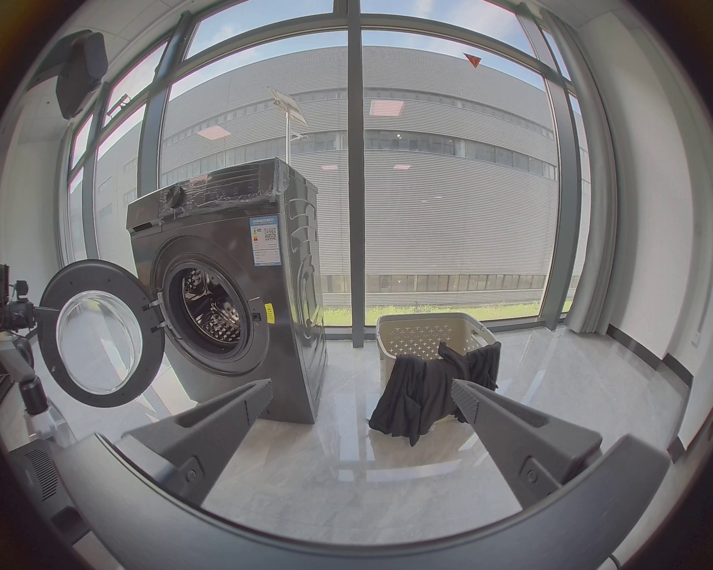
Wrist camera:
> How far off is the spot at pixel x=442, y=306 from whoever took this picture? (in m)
The depth is 1.196 metres.
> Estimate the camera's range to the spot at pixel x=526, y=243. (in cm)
Roughly 105.1 centimetres.
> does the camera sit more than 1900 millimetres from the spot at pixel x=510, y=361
No
